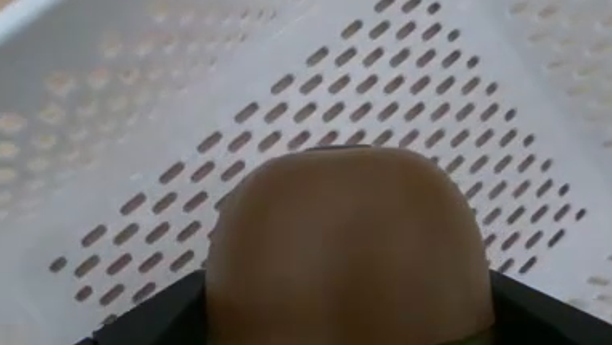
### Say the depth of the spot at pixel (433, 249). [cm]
Roughly 8.5 cm.

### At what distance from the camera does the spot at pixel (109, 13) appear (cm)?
Roughly 8.4 cm.

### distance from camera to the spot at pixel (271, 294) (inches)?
Roughly 3.3 in.

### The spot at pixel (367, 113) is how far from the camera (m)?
Roughly 0.167 m.

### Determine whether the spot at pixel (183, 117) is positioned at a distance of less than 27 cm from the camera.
Yes.

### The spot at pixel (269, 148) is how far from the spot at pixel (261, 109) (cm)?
Roughly 1.2 cm.

